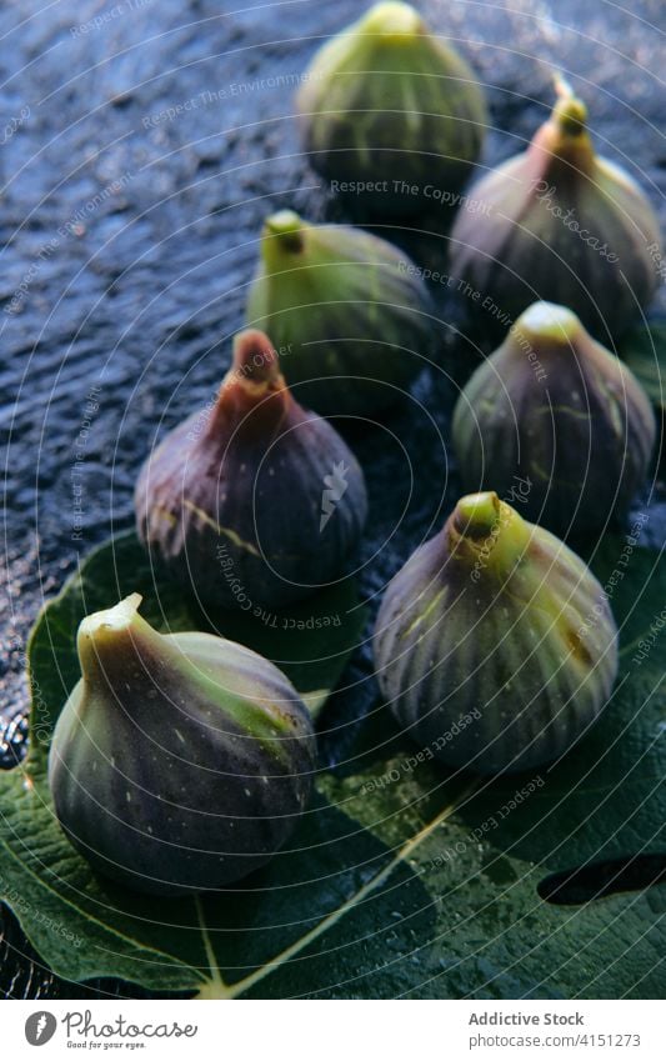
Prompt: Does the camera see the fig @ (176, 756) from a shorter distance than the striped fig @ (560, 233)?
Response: yep

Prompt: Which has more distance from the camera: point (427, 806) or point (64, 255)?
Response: Point (64, 255) is deeper.

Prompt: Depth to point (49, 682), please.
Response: That's 0.475 m.

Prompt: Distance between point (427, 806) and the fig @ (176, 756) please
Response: Just about 0.058 m.

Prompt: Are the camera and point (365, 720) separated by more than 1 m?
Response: nope

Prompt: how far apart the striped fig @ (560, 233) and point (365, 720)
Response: Around 0.117 m.

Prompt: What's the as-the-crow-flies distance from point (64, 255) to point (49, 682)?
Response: That's roughly 0.138 m.

